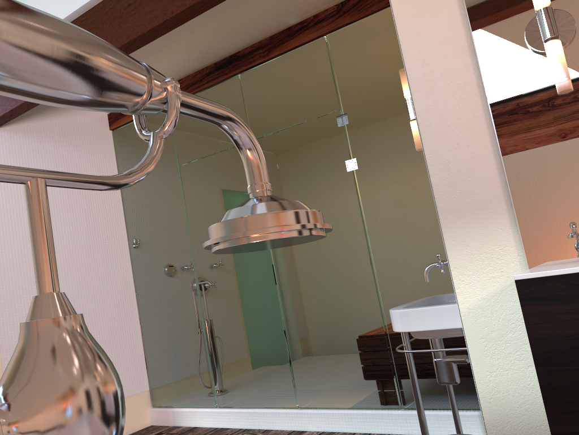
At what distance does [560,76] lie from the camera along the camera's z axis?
4.50 feet

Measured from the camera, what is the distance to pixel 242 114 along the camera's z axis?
3.41 m

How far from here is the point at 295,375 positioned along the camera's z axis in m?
3.19

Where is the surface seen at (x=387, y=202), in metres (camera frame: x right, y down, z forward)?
(0.55, -0.20, 2.83)

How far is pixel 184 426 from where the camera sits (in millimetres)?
3693

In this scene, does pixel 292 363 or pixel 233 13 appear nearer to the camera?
pixel 233 13

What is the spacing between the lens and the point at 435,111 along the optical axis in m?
1.65

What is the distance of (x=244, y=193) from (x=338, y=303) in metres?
0.99

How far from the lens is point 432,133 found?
65.1 inches

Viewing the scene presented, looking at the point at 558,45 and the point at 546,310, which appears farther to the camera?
the point at 558,45

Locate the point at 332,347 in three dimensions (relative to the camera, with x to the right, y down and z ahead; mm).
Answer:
(262, 665, 3038)

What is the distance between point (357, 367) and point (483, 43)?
6.45 ft

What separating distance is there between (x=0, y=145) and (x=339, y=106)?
2250mm

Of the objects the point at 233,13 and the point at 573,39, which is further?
the point at 233,13

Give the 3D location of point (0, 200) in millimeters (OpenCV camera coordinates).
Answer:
(-1869, -241, 3244)

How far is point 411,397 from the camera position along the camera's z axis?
279cm

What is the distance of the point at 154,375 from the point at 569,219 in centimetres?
327

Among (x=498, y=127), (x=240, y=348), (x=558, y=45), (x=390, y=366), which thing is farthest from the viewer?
(x=240, y=348)

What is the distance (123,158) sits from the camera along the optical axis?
4056mm

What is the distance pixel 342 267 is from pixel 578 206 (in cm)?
167

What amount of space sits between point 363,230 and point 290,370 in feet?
3.38

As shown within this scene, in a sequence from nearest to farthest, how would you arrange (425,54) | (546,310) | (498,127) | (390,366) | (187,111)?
(187,111)
(546,310)
(498,127)
(425,54)
(390,366)

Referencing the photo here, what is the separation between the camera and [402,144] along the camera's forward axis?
279cm
